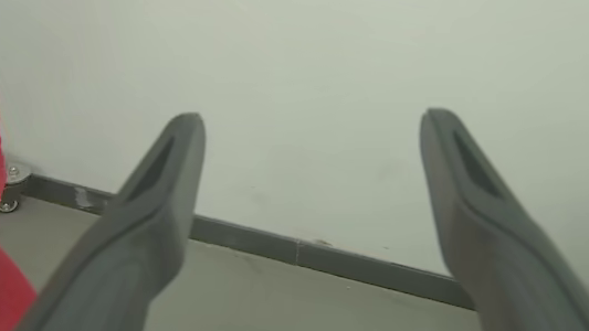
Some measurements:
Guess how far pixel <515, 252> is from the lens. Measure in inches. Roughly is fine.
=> 3 in
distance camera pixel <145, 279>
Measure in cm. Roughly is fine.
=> 9 cm
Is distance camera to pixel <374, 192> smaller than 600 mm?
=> no
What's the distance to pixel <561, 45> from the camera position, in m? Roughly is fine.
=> 0.59 m
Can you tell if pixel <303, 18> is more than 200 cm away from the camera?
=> no
